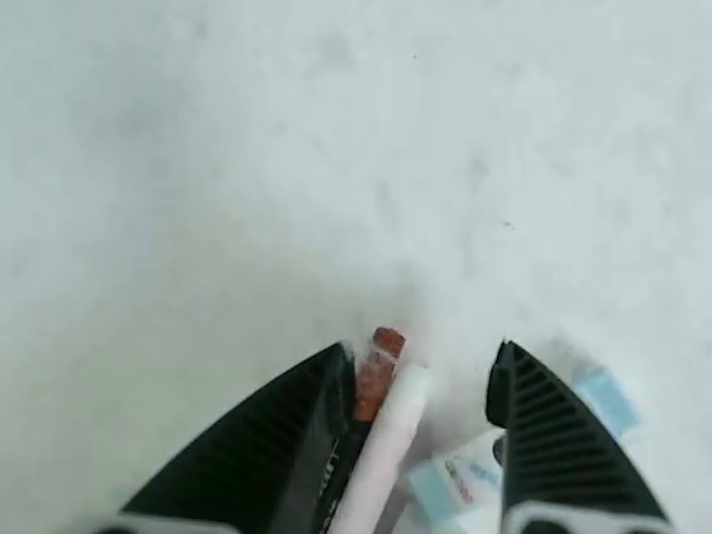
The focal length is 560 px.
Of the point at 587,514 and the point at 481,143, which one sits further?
the point at 481,143

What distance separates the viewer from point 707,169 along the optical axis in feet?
0.528

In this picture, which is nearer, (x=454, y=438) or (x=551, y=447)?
(x=551, y=447)

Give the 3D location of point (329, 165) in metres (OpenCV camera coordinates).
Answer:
(-0.009, -0.034, 0.189)

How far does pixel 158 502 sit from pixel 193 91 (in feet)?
0.510

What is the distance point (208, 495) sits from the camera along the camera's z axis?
0.285ft

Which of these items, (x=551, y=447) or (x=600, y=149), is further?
(x=600, y=149)

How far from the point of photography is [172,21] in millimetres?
209

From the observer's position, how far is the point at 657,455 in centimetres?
15.8

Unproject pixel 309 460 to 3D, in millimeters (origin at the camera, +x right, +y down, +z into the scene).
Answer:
(-9, 36, 106)

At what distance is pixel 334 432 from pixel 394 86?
0.114 meters

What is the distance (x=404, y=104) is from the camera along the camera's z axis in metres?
0.185

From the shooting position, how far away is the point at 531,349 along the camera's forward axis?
16.9cm

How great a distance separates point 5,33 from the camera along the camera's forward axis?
0.742ft

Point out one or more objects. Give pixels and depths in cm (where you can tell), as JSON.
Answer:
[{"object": "red pen", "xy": [378, 360]}, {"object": "white pen", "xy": [384, 443], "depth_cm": 15.1}]

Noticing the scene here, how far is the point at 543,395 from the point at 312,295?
9.5 centimetres

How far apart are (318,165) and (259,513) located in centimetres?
12.7

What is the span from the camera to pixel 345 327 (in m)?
0.183
